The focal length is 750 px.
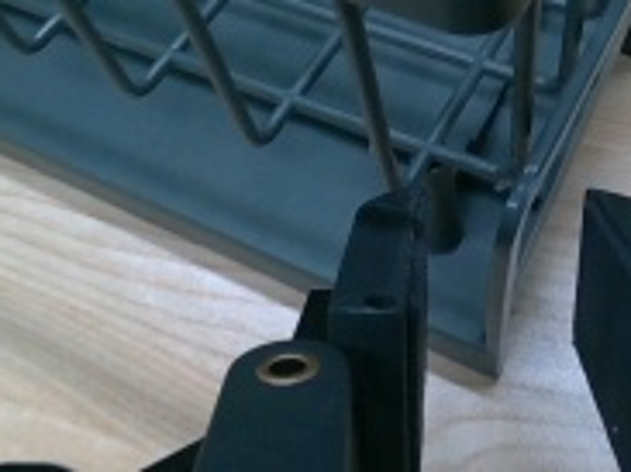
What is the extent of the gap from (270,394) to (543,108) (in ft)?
0.254

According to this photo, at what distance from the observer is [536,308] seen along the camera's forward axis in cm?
15.4

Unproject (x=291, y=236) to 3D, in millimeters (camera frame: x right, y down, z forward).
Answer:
(-4, 0, 152)

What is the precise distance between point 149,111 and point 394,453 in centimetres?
11.8

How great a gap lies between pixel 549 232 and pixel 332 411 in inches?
4.29

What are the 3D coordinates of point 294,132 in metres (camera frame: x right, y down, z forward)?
(-0.004, -0.021, 0.158)

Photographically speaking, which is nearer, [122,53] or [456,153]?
[456,153]

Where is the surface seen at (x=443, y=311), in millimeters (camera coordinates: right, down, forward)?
(24, 14, 136)

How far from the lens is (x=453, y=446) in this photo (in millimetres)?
145

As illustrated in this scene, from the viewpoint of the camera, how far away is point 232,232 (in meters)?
0.161

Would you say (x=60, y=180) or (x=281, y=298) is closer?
(x=281, y=298)

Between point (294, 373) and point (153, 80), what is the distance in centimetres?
10.8

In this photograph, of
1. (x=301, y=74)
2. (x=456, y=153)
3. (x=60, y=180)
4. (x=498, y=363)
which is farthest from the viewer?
(x=60, y=180)

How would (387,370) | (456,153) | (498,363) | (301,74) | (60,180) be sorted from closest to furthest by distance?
(387,370) < (456,153) < (498,363) < (301,74) < (60,180)

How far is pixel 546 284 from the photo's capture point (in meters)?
0.156

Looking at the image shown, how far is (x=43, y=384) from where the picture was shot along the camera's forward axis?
0.561ft

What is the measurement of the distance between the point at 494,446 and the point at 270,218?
63 mm

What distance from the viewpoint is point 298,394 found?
69mm

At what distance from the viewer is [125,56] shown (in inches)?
7.00

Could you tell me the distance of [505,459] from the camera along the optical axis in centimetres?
14.1

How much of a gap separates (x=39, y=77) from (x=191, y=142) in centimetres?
4.6

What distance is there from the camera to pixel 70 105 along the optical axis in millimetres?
184

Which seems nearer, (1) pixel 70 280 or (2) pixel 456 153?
(2) pixel 456 153
